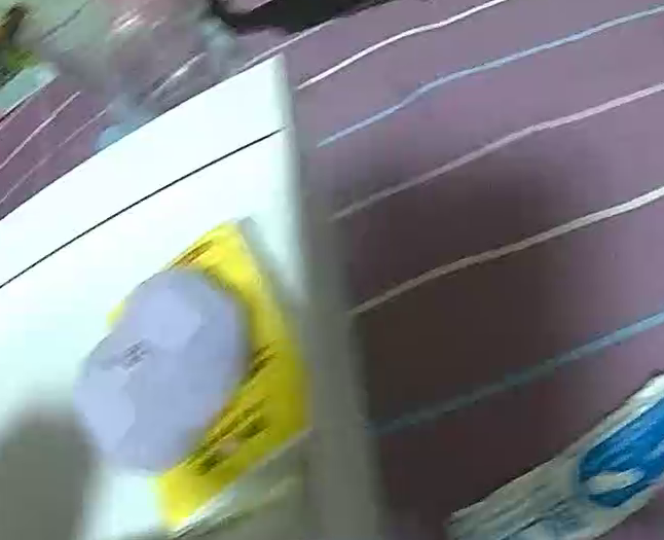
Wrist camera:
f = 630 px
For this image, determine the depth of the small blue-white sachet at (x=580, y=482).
6.4 in
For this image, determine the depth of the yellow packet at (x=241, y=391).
7.6 in
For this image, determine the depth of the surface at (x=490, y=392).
7.4 in
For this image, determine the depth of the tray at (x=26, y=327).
12.3 in
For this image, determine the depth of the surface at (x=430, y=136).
9.8 in
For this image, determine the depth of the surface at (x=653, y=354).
6.7 in
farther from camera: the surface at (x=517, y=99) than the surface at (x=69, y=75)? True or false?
False
